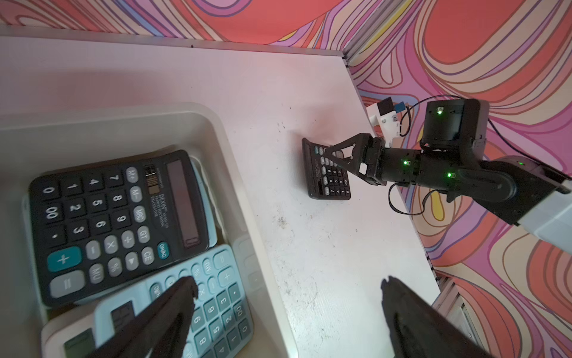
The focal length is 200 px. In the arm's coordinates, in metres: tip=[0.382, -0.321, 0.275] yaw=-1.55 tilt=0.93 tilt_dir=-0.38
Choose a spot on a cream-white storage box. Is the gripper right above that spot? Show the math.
Cream-white storage box: at (235, 173)
Going straight down, the gripper lands at: (218, 269)
Error right in the image: about -0.005 m, ignoring height (the point only appears right of the landing spot because of the viewpoint)
Error up in the image: about 0.093 m
Image right, in the arm's axes = (cos(yaw), sin(yaw)) = (cos(-1.55), sin(-1.55)) = (0.021, -1.000)
Image up, in the arm's axes = (-sin(yaw), cos(yaw)) = (1.000, 0.021)
Move = error right * image right + error up * image up = -0.005 * (0.021, -1.000) + 0.093 * (1.000, 0.021) = (0.093, 0.007) m
Goal = tip + move = (0.382, -0.321) + (0.093, 0.007) = (0.475, -0.314) m
Distance to move = sqrt(0.093^2 + 0.007^2) = 0.093 m
Lined up (within 0.02 m)? 0.093 >= 0.02, so no
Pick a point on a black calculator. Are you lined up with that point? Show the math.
Black calculator: at (117, 223)
Going straight down, the gripper lands at: (218, 269)
Error right in the image: about -0.109 m
Error up in the image: about 0.044 m
Image right, in the arm's axes = (cos(yaw), sin(yaw)) = (cos(-1.55), sin(-1.55)) = (0.021, -1.000)
Image up, in the arm's axes = (-sin(yaw), cos(yaw)) = (1.000, 0.021)
Move = error right * image right + error up * image up = -0.109 * (0.021, -1.000) + 0.044 * (1.000, 0.021) = (0.042, 0.110) m
Goal = tip + move = (0.382, -0.321) + (0.042, 0.110) = (0.424, -0.211) m
Distance to move = sqrt(0.042^2 + 0.110^2) = 0.118 m
Lined up (within 0.02 m)? 0.118 >= 0.02, so no
